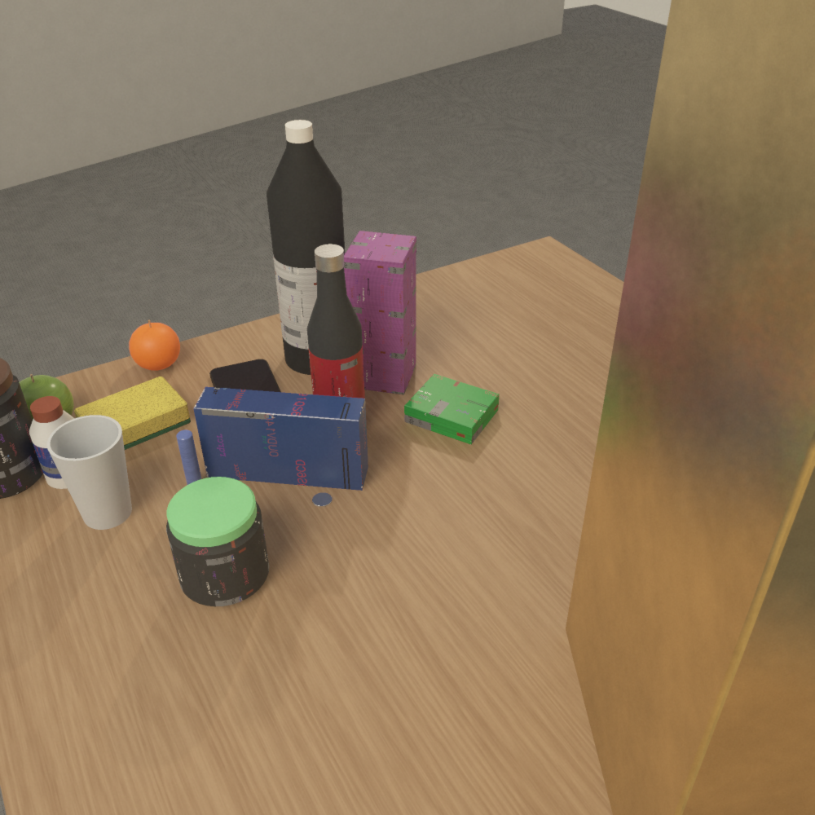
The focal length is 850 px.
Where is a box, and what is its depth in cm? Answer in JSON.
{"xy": [385, 306], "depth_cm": 99.3}
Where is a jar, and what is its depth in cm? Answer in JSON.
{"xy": [218, 541], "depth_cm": 74.8}
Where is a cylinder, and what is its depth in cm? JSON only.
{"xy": [188, 456], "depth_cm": 89.4}
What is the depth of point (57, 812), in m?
0.645
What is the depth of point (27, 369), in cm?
261.4
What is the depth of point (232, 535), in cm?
75.2
